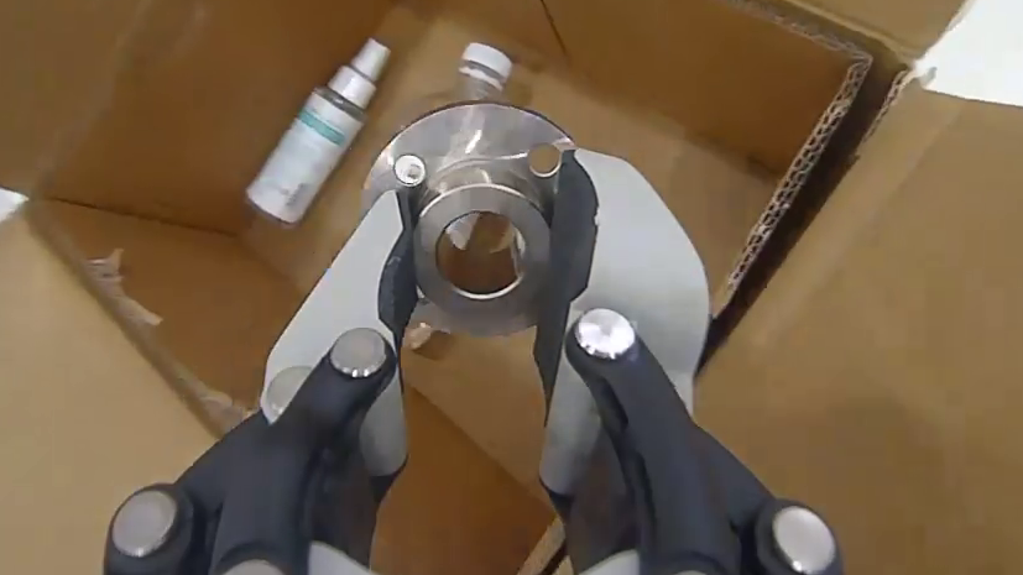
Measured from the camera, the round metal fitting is 13.5 cm away.
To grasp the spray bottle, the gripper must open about 3.9 cm.
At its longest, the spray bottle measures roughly 13.8 cm.
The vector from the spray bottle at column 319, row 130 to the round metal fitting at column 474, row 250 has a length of 28.4 cm.
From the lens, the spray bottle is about 39.2 cm away.
